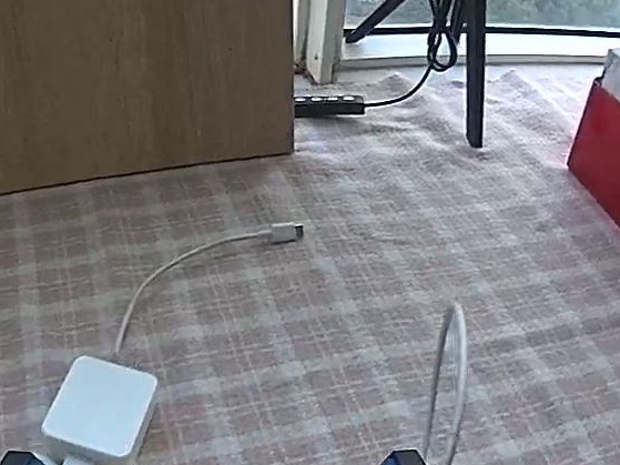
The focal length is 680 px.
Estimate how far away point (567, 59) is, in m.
0.693
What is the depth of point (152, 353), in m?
0.386
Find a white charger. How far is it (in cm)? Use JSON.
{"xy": [98, 421], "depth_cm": 31.9}
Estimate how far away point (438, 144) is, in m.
0.548
